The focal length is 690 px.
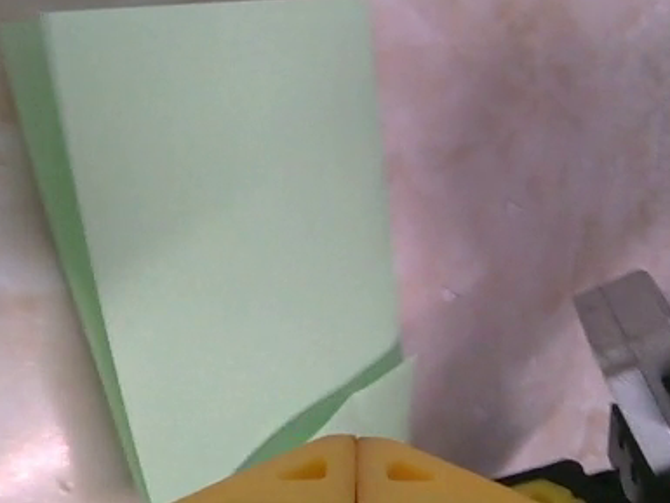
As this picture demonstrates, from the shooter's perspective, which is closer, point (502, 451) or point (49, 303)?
point (49, 303)

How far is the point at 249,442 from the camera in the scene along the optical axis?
17.0cm

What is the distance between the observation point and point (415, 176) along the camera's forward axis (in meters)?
0.211

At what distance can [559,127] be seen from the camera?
28.9 cm

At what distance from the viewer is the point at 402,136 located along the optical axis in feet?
0.669

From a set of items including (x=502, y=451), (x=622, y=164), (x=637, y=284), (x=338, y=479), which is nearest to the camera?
(x=338, y=479)

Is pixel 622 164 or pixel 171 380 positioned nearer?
pixel 171 380

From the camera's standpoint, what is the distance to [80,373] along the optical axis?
0.437ft

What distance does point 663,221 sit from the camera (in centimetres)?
42.6

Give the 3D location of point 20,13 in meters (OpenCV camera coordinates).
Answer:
(-0.054, -0.041, 0.116)

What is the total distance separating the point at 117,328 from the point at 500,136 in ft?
0.535

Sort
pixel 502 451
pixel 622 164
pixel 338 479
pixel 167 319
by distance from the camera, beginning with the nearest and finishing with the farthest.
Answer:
pixel 338 479 < pixel 167 319 < pixel 502 451 < pixel 622 164

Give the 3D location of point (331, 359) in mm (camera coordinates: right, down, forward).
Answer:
(-1, 29, 190)

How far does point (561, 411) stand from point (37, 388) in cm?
25.9

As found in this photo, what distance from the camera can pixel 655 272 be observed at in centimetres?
42.3

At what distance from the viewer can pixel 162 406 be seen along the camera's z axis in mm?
149

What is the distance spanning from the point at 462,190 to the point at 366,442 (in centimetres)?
15.6

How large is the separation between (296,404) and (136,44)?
0.098 metres

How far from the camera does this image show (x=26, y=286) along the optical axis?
4.84 inches

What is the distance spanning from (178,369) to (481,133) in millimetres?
140

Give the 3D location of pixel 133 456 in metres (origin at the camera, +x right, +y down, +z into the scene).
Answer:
(-0.041, 0.042, 0.143)

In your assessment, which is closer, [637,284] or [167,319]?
[167,319]

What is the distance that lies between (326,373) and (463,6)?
127mm
